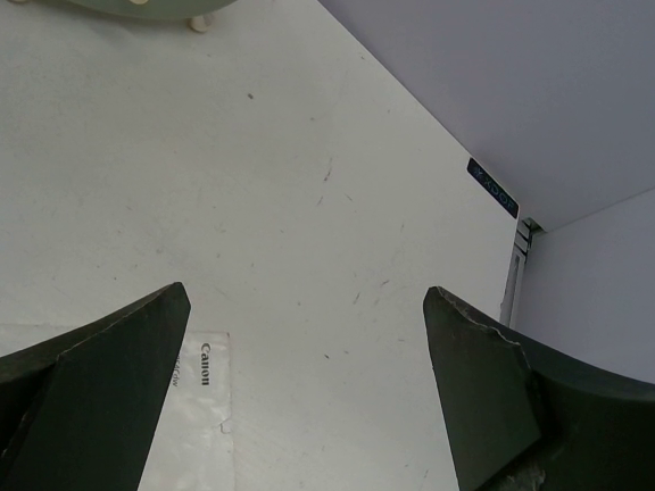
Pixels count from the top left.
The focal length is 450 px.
the spot at (44, 36) distance from viewpoint ... 351 millimetres
distance camera to the spot at (361, 435) ... 375 millimetres
distance camera to the spot at (577, 351) ... 512 millimetres
the spot at (50, 304) observed depth ... 285 millimetres
camera-to-spot at (611, 19) distance ... 475 millimetres
depth to the spot at (86, 138) ... 340 millimetres
the spot at (44, 36) / the spot at (577, 351) distance ... 612 millimetres
the spot at (600, 23) → the spot at (50, 304) length ... 586 millimetres
